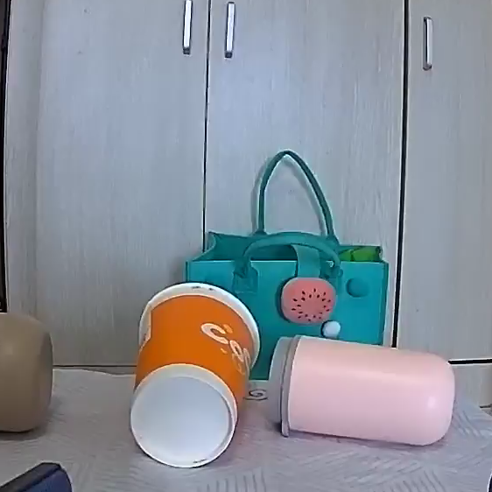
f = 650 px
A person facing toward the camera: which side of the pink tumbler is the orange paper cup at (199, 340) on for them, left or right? right
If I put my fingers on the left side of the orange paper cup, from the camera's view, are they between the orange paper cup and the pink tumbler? no
